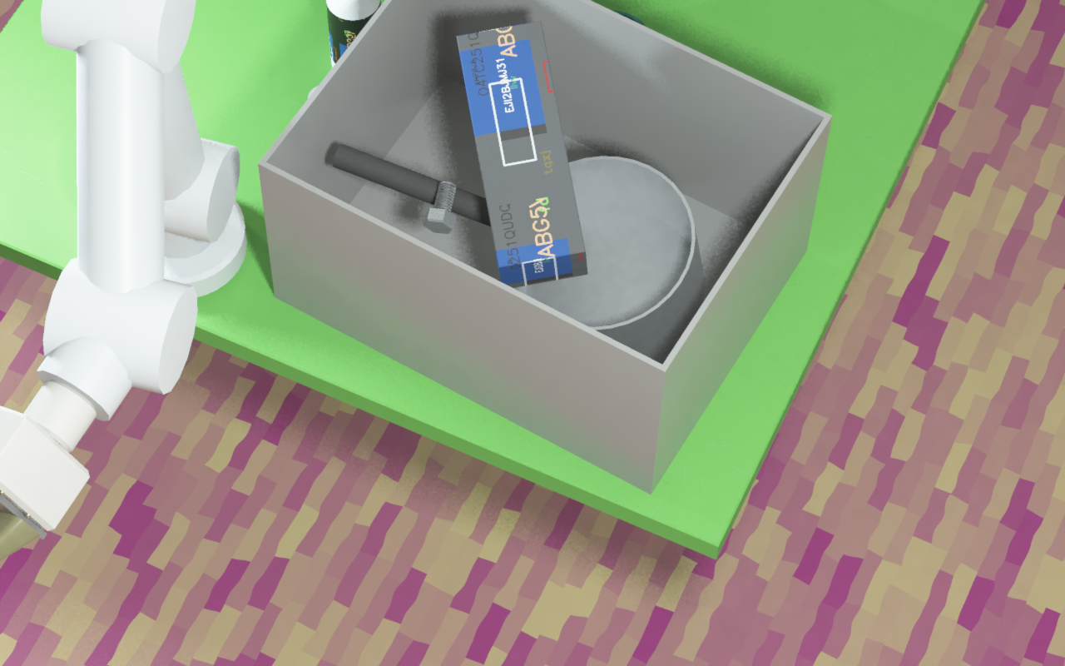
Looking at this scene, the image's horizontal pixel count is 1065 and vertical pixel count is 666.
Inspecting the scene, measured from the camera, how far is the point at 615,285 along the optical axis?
2452 millimetres

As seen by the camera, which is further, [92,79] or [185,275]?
[185,275]

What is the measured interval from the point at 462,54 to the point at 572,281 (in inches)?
9.30

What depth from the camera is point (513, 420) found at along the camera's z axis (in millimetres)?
2463

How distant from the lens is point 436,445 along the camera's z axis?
3.242 meters

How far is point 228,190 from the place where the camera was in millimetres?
2467

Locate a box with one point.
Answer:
(522, 155)

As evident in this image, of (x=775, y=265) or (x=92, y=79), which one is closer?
(x=92, y=79)

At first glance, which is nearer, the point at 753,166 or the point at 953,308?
the point at 753,166

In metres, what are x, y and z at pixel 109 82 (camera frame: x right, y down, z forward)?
(-0.334, -0.198, 2.152)

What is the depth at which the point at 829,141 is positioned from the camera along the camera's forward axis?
2.629m

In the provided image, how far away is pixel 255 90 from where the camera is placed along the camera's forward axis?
2650 mm

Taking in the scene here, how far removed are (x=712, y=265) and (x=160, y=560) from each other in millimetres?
914

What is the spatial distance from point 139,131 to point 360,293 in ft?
1.099

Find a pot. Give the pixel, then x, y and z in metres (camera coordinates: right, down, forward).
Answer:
[621,243], at (0.080, -0.081, 2.469)

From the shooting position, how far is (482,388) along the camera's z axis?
2445 millimetres

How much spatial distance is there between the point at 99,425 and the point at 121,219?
3.681 ft

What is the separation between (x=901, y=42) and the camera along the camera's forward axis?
8.827ft

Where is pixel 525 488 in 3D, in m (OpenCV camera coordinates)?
(-0.008, 0.183, 3.215)
